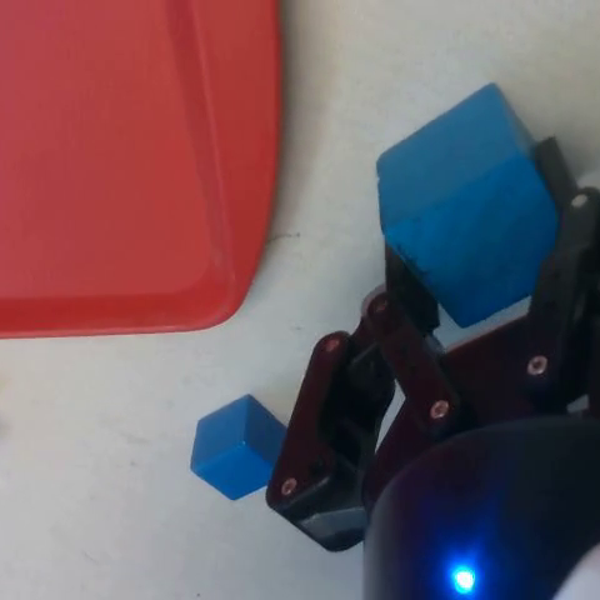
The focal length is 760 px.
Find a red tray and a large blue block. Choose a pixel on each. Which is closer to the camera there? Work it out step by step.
Red tray: at (129, 113), depth: about 25.1 cm
Large blue block: at (468, 211), depth: about 22.1 cm
Comparison: 22.1 < 25.1
Closer: large blue block
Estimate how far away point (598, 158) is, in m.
0.270
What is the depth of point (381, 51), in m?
0.243
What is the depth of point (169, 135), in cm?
25.6
